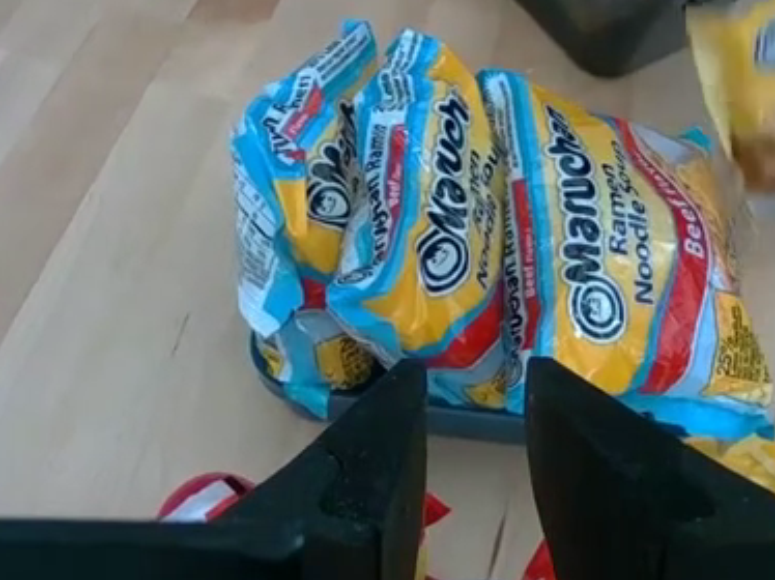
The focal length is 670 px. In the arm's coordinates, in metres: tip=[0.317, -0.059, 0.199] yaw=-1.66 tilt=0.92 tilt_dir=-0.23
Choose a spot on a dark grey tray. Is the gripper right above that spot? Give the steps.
Dark grey tray: at (572, 1)
Going straight down, the gripper lands at: (349, 566)
Error right in the picture ≈ 0.116 m
Error up in the picture ≈ 0.312 m
Picture right, in the arm's axes = (cos(yaw), sin(yaw)) = (cos(-1.66), sin(-1.66)) = (-0.089, -0.996)
Picture up, in the arm's axes = (-sin(yaw), cos(yaw)) = (0.996, -0.089)
Move = error right * picture right + error up * picture up = 0.116 * (-0.089, -0.996) + 0.312 * (0.996, -0.089) = (0.300, -0.143) m
Goal = tip + move = (0.317, -0.059) + (0.300, -0.143) = (0.617, -0.202) m
Length of the move = sqrt(0.300^2 + (-0.143)^2) = 0.332 m
Lined up (within 0.02 m)? 0.332 >= 0.02, so no
